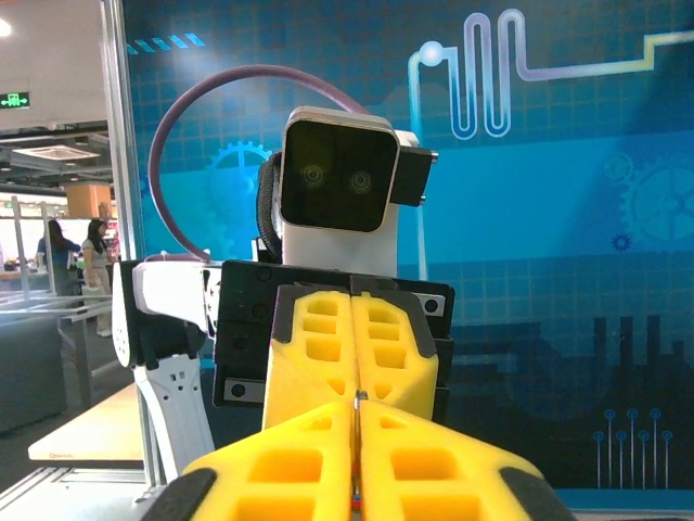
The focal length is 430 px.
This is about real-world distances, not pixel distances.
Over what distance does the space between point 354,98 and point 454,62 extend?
0.175 m

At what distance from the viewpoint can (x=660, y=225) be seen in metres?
0.690

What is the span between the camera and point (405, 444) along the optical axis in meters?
0.071

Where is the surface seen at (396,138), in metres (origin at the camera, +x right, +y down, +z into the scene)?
(0.018, -0.047, 0.157)

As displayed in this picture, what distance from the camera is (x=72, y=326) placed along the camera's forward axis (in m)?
3.148

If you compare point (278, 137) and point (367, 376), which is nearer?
point (367, 376)

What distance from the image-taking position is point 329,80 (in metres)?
0.717

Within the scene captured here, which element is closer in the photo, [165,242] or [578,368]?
[578,368]

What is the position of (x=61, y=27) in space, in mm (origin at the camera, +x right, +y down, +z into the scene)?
(-2492, -2056, 3646)

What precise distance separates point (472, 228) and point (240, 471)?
0.701 m

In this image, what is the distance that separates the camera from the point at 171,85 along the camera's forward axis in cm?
74.8

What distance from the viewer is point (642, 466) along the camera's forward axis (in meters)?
0.731

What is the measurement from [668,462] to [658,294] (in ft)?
0.969

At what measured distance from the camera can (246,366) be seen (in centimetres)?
17.7

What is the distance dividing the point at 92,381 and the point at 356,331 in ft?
12.651

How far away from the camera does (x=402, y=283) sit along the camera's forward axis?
0.192m

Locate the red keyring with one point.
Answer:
(355, 504)

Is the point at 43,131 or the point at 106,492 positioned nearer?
the point at 106,492
